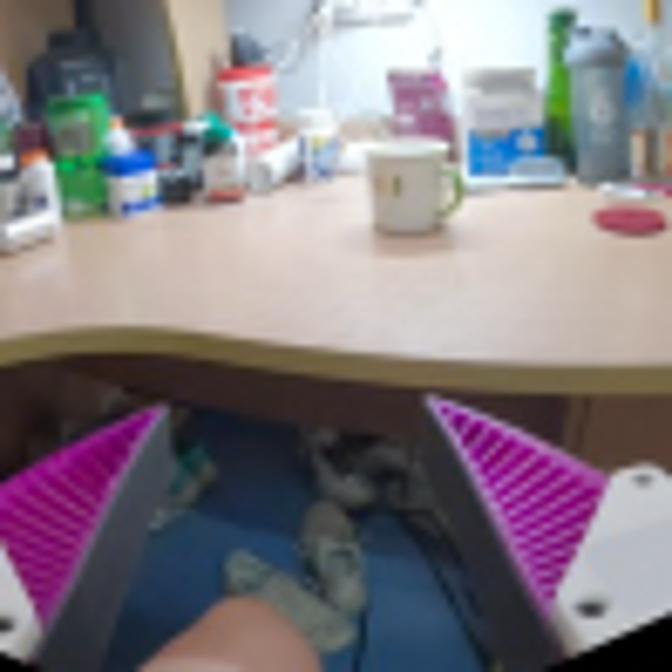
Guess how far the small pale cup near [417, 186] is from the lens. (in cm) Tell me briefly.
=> It's about 62.4 cm away.
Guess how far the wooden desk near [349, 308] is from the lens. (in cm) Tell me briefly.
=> The camera is 49.2 cm from the wooden desk near [349, 308].
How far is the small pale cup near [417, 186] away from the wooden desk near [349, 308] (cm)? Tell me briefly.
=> 20.5 cm
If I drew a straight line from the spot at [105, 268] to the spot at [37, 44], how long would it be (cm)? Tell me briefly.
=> The distance is about 68.0 cm.
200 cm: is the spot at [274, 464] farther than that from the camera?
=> No.
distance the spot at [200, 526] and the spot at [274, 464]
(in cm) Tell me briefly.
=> I'd say 26.8 cm.
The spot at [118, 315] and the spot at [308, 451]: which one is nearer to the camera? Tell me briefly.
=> the spot at [118, 315]
